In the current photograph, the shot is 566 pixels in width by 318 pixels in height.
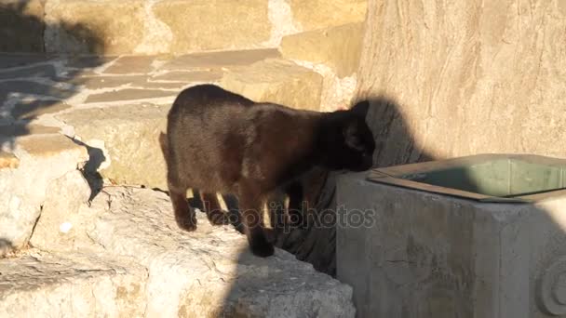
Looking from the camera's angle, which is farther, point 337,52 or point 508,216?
point 337,52

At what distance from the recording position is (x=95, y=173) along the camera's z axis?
4488 millimetres

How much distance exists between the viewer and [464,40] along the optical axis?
13.1ft

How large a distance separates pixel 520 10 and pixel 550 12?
0.44 feet

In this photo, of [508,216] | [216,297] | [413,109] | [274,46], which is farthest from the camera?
[274,46]

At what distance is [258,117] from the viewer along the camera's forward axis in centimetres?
394

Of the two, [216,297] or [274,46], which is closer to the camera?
[216,297]

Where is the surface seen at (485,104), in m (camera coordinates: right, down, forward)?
(0.98, -0.26, 3.93)

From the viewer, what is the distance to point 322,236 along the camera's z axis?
15.0ft

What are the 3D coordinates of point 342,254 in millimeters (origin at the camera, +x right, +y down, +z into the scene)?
(269, 434, 3709)

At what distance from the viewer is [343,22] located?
617 cm

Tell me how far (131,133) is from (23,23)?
7.61 feet

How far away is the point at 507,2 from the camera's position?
3822mm

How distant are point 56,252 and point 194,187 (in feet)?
2.50

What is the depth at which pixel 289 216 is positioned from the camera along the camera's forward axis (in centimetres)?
450

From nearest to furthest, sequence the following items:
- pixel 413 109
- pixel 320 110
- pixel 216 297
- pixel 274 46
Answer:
pixel 216 297 → pixel 413 109 → pixel 320 110 → pixel 274 46

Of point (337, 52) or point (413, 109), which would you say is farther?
point (337, 52)

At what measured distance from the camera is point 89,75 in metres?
5.77

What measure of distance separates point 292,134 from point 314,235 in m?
0.93

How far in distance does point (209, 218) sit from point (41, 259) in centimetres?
90

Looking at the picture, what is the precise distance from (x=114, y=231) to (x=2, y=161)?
2.05 ft

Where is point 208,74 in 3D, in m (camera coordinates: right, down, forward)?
(-0.52, -0.59, 5.71)

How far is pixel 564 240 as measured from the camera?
10.0 feet
